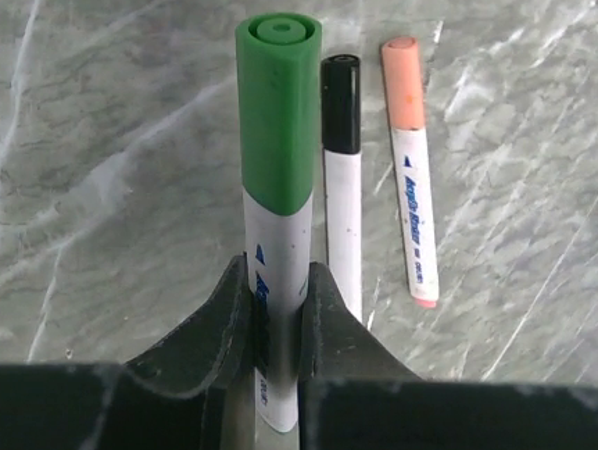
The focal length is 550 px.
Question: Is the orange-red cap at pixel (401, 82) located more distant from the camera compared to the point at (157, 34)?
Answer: Yes.

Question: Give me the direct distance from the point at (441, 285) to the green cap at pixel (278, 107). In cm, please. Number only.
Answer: 19.9

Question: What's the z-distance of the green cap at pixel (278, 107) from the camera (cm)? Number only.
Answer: 8.0

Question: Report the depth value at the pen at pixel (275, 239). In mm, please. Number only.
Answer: 100

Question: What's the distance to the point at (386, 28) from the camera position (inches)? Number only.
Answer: 7.0

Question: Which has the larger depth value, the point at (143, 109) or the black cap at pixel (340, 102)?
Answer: black cap at pixel (340, 102)

